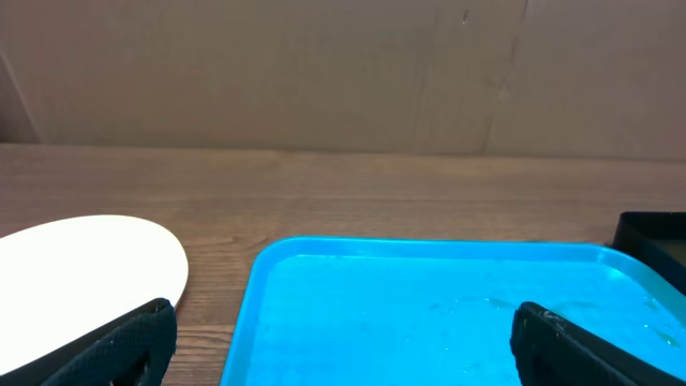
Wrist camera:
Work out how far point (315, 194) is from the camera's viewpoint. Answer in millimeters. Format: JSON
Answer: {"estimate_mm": 481}
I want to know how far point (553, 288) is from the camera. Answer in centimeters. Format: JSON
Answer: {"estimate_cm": 34.6}
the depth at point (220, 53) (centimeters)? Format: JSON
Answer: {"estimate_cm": 52.3}
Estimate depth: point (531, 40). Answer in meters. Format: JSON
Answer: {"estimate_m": 0.548}
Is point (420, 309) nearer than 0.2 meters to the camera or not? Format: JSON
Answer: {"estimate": false}
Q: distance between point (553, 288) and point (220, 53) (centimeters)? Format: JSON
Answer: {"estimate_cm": 53.3}
